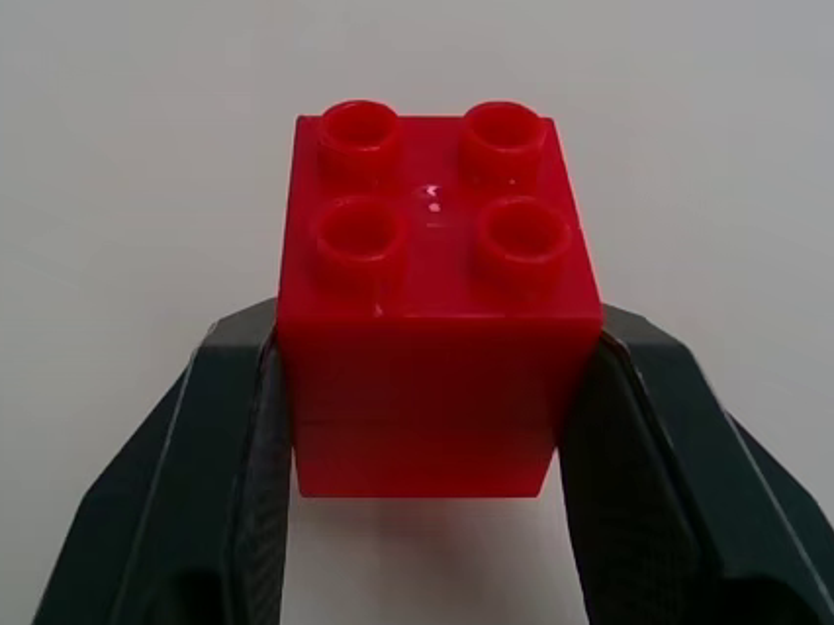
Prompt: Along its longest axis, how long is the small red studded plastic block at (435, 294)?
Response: 5 cm

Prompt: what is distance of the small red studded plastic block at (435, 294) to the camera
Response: 8 cm

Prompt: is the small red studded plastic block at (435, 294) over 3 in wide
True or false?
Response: false

